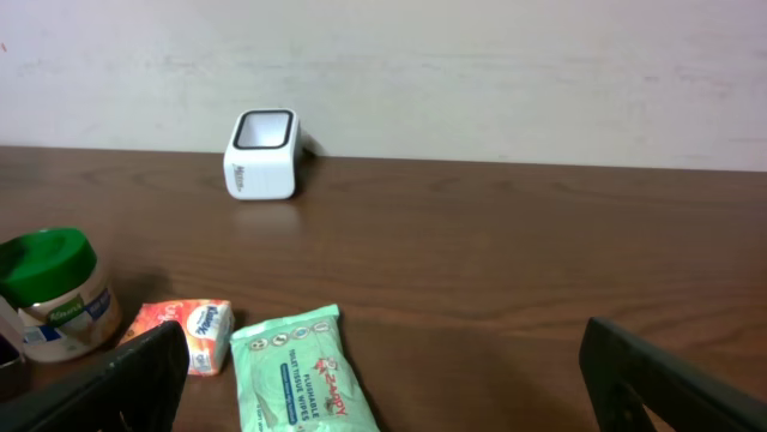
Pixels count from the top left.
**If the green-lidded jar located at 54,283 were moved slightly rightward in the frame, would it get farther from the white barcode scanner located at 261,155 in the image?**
no

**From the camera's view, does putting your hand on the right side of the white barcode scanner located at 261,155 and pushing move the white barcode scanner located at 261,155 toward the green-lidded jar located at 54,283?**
yes

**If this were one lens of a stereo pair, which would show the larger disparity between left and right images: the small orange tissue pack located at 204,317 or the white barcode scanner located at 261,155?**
the small orange tissue pack

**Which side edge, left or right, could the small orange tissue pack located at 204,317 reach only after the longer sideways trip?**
right

